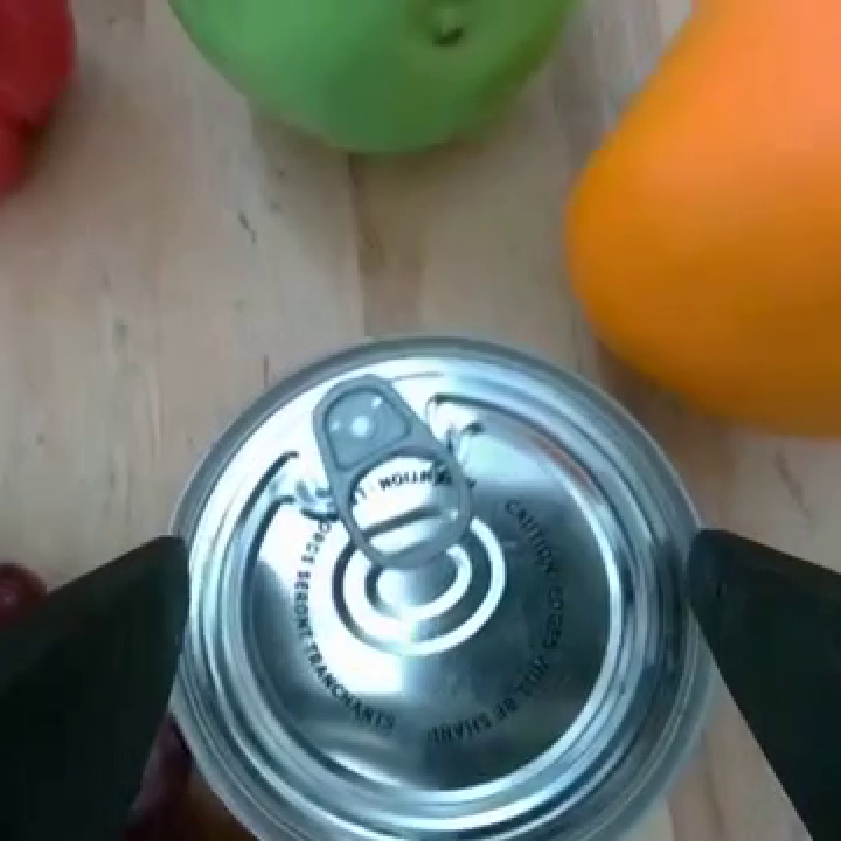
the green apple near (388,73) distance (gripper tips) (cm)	7.7
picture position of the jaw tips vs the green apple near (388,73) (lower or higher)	lower
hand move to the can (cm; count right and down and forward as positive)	(0.1, 1.7, -0.4)
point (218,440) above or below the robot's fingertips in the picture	above
